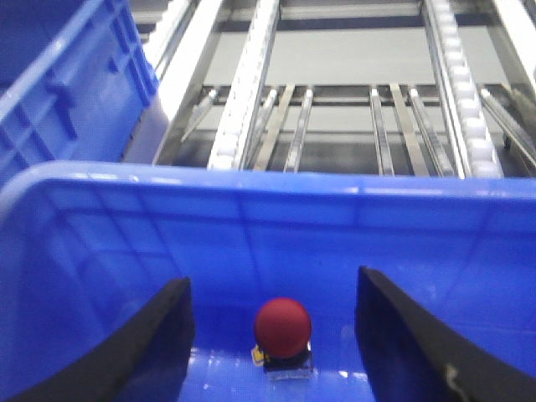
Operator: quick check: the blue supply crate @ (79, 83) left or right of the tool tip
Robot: That's left.
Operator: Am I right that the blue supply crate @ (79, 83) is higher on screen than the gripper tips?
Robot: Yes.
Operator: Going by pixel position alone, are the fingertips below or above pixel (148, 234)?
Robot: The fingertips appear below pixel (148, 234) in the photo.
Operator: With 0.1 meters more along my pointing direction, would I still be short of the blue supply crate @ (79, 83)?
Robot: Yes
